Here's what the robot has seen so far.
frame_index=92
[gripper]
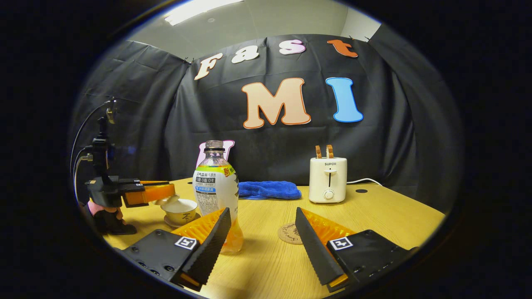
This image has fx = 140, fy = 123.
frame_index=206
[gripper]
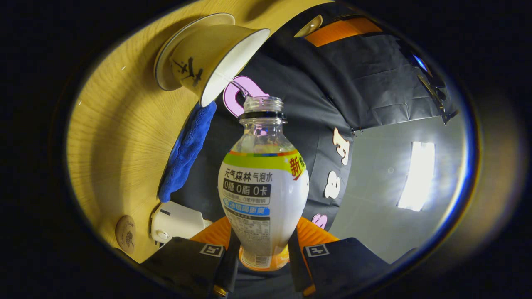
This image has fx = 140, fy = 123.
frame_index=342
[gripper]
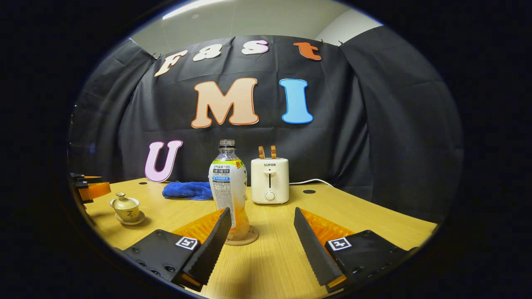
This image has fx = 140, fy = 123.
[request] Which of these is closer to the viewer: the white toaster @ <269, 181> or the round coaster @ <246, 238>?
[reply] the round coaster
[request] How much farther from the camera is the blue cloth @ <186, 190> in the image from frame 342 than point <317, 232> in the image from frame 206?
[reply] 33.8 centimetres
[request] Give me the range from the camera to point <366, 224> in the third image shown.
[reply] 19.1 centimetres
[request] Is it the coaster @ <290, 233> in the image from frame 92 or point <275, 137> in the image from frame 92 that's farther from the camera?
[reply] point <275, 137> in the image from frame 92
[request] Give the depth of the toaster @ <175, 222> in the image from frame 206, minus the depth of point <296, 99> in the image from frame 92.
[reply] -42.4 centimetres
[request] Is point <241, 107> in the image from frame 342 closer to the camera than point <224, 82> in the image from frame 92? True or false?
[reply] true
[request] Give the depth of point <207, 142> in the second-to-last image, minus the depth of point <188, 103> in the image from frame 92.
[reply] -42.1 centimetres
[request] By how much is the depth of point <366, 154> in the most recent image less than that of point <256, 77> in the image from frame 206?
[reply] 20.1 centimetres
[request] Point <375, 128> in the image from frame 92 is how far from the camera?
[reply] 50.1 centimetres
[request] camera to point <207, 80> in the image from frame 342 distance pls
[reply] 71.0 centimetres
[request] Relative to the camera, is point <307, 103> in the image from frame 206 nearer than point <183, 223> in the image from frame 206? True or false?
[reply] false
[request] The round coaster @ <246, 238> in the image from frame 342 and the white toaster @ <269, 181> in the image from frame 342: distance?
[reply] 22.1 centimetres
